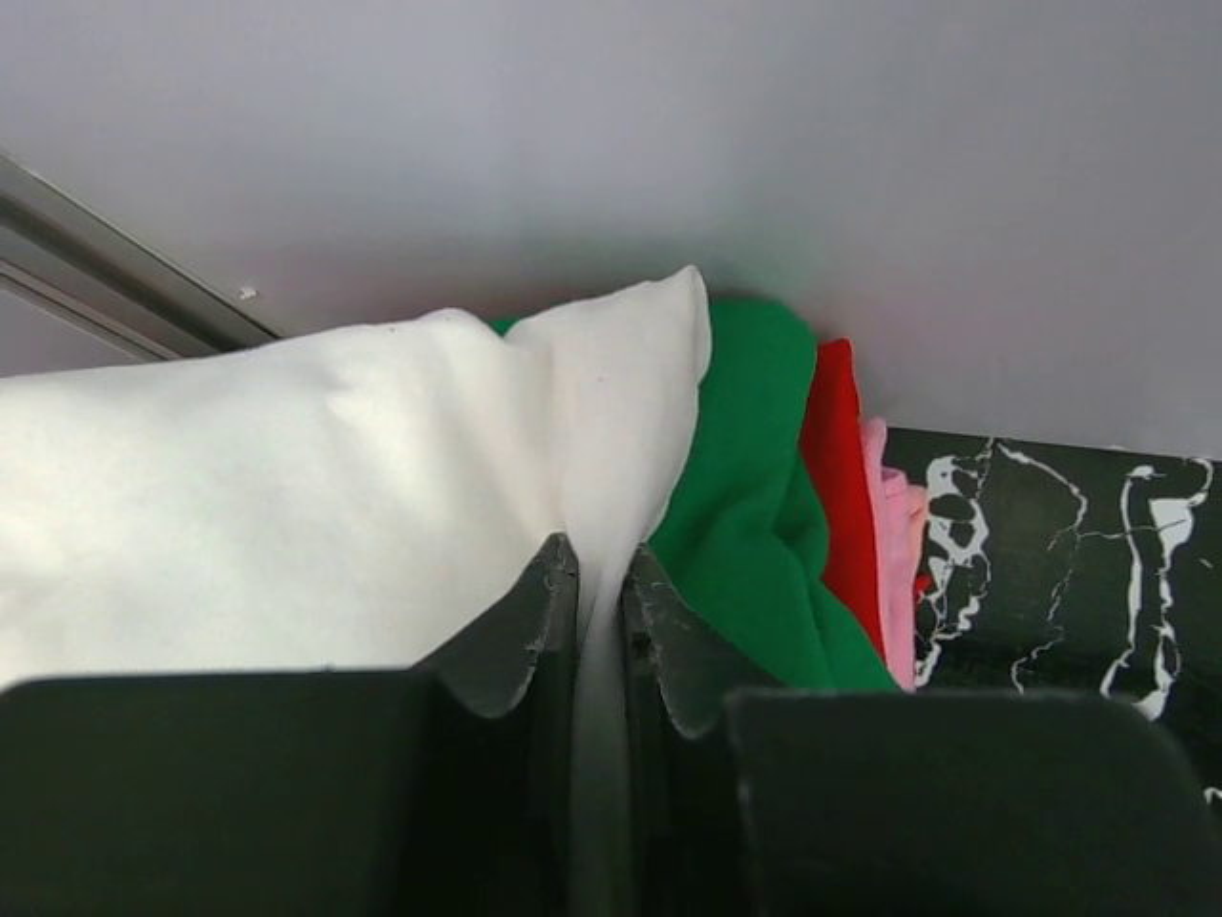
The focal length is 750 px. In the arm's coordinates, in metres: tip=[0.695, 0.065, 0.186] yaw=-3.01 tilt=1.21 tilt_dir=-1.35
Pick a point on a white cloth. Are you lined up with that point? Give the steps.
White cloth: at (316, 501)
Spot straight below the gripper: (604, 562)
Error right in the image ≈ -0.083 m
Error up in the image ≈ 0.023 m
Image right, in the arm's axes = (cos(yaw), sin(yaw)) = (cos(-3.01), sin(-3.01)) = (-0.991, -0.131)
Image up, in the arm's axes = (-sin(yaw), cos(yaw)) = (0.131, -0.991)
Move = error right · image right + error up · image up = -0.083 · (-0.991, -0.131) + 0.023 · (0.131, -0.991) = (0.085, -0.012) m
Target = tip + move = (0.695, 0.065) + (0.085, -0.012) = (0.780, 0.053) m
Length of the move = √(0.085² + (-0.012)²) = 0.086 m
Lined up (within 0.02 m)? 0.086 ≥ 0.02, so no
